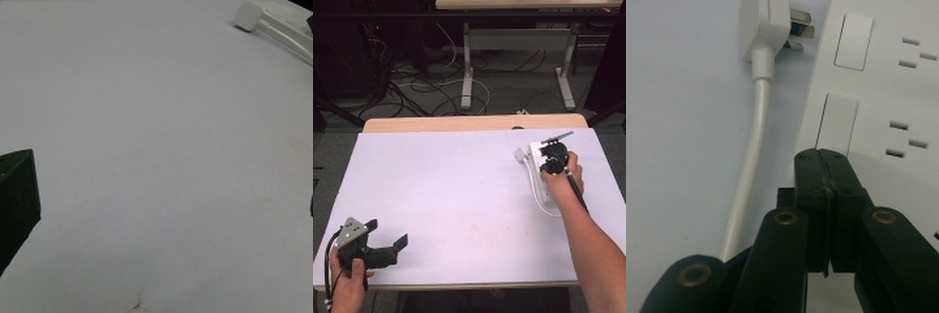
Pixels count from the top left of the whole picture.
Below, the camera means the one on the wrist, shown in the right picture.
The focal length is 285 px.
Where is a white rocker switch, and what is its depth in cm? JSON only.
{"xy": [836, 124], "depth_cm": 12.3}
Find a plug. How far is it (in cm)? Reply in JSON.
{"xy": [768, 21], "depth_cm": 12.9}
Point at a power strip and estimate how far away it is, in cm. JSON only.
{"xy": [913, 117], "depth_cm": 12.4}
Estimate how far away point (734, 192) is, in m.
0.141
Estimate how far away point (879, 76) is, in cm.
13.0
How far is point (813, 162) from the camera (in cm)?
9.1
